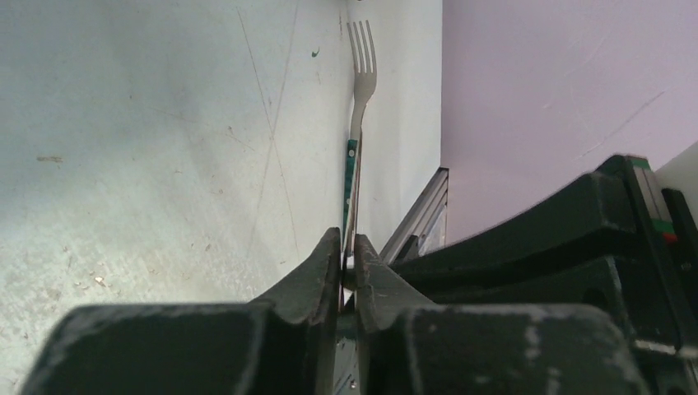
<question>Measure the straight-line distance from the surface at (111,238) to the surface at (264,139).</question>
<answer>108mm.</answer>
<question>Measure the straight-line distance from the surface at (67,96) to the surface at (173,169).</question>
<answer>53mm.</answer>
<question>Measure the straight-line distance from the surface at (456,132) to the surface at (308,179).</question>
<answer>460mm.</answer>
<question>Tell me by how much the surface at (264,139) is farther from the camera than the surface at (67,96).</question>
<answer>99mm.</answer>
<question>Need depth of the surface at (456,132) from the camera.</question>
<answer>666mm.</answer>
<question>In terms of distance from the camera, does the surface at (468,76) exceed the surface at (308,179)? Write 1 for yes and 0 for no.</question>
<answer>1</answer>
